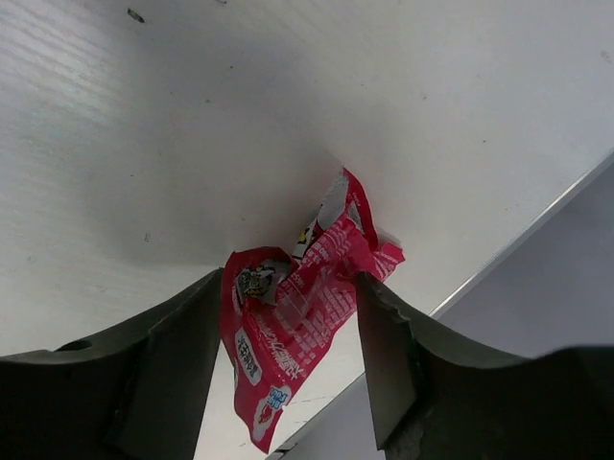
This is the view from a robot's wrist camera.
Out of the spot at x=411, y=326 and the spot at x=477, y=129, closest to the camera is the spot at x=411, y=326.
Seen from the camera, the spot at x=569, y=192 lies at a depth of 18.2cm.
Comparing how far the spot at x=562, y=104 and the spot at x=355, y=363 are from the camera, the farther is the spot at x=355, y=363.
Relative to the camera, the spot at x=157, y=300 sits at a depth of 15.8cm.
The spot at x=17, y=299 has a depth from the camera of 14.0cm.
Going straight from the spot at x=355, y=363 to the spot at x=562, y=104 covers 17.4cm.
